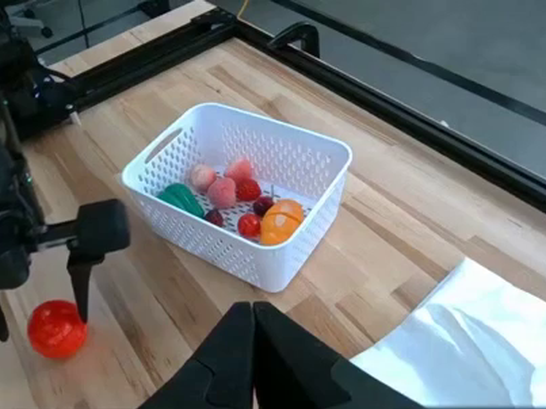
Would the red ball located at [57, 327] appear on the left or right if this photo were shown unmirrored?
Left

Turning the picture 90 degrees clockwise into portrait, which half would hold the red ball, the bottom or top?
Top

